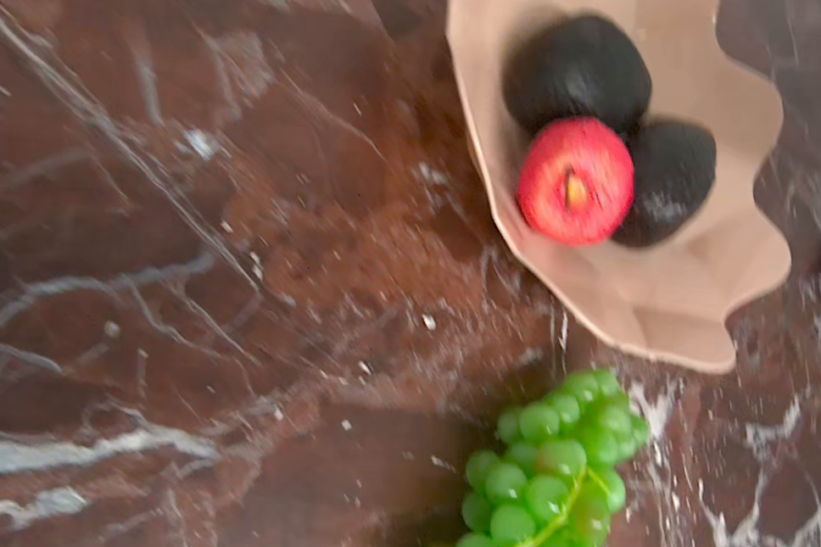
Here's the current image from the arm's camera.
(1) Quick question, how long is the dark avocado seen at 577,73? Roughly is fine.
Solution: 77 millimeters.
